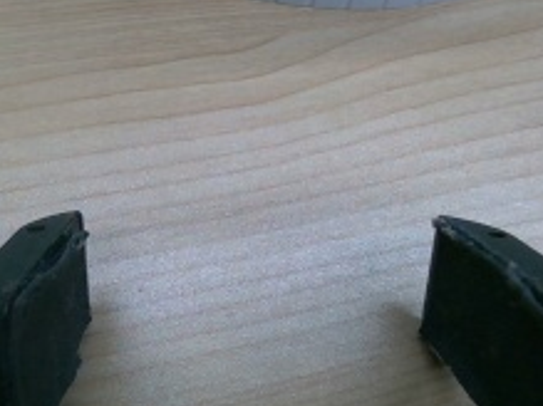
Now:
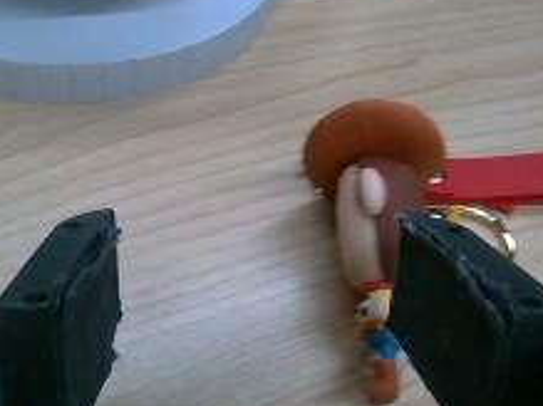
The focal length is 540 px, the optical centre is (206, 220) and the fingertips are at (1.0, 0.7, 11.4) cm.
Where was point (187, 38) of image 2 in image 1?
out of view
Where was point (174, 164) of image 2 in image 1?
[478, 87]
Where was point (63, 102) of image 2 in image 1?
[337, 8]
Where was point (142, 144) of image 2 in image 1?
[435, 62]
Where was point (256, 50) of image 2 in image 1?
out of view
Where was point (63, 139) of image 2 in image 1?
[342, 51]
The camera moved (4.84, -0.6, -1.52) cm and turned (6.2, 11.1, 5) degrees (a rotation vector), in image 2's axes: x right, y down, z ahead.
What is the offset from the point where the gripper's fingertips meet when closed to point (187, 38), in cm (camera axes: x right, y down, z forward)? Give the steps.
Match in image 1: out of view, so can't triangulate
Depth ≈ 18.2 cm
Right of the camera = (x - centre x) · depth / focal length = (187 - 206) · 18.2 / 540 = -0.6 cm
Down from the camera = (y - centre y) · depth / focal length = (38 - 220) · 18.2 / 540 = -6.1 cm
Offset = (right, down, depth) - fingertips = (-0.6, -6.1, 18.2) - (1.0, 0.7, 11.4) = (-1.6, -6.8, 6.8) cm
Would closing now pinch that exact spot? no
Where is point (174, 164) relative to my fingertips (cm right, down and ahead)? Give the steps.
Match in image 1: (478, 87)
Lens distortion: small
Corrected for the turn = (478, 87) rotated by (-6.2, -11.1, -5) degrees = (344, 138)
Shift in x = 344 - 174 = 170 px
Pixels from centre = 344 - 206 = 138 px
Depth = (focal length · move right - pixels from centre · move ahead) / shift = (540 · 4.84 - 138 · (-1.52)) / 170 = (2613.6 - (-209.76)) / 170 = 2823.36 / 170 = 16.6 cm
Right of the camera = (x - centre x) · depth / focal length = (174 - 206) · 16.6 / 540 = -1.0 cm
Down from the camera = (y - centre y) · depth / focal length = (164 - 220) · 16.6 / 540 = -1.7 cm
Offset = (right, down, depth) - fingertips = (-1.0, -1.7, 16.6) - (1.0, 0.7, 11.4) = (-2.0, -2.4, 5.2) cm
Would closing now pinch that exact spot? no
